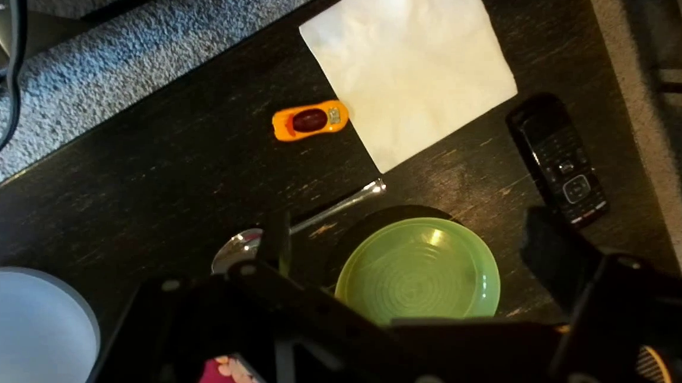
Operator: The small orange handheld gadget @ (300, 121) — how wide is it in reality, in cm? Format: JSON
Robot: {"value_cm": 3}
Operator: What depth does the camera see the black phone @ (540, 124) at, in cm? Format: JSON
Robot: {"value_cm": 44}
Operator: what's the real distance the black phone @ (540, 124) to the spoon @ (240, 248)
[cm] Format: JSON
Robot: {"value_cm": 33}
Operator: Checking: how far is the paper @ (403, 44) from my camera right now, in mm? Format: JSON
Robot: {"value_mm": 419}
